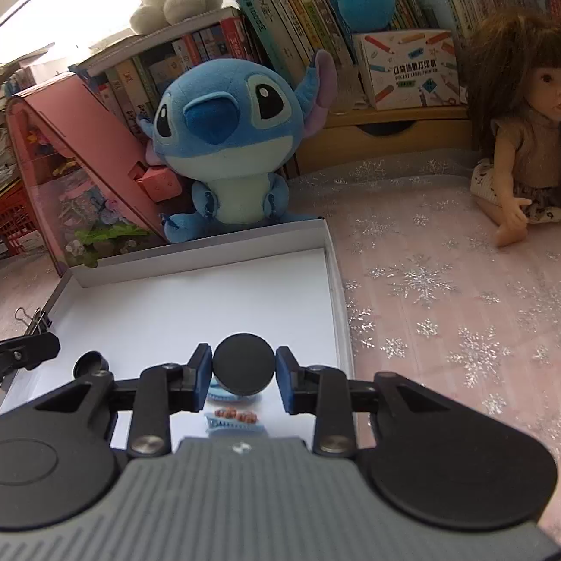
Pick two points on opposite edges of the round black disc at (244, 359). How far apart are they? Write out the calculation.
Real span ≈ 2.7 cm
Edges: (244, 333), (244, 395)
Span in pixels = 395 - 333 = 62 px
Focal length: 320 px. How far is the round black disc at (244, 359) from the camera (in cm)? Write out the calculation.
Distance from the camera = focal length · real span / span in pixels = 320 · 2.7 / 62 = 13.9 cm
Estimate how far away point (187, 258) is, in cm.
32.0
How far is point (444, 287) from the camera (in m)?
0.23
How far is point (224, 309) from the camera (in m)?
0.28
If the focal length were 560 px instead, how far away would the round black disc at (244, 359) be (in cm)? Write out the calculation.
Distance from the camera = focal length · real span / span in pixels = 560 · 2.7 / 62 = 24.4 cm
